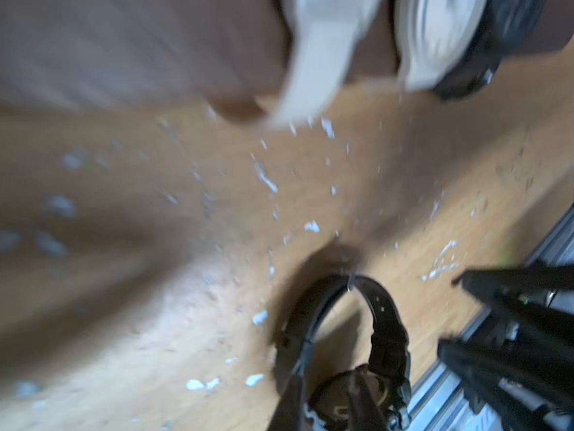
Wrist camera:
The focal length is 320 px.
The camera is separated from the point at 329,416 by 16.0cm.
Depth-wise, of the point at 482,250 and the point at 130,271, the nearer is the point at 130,271.
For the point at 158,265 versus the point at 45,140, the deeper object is the point at 158,265.
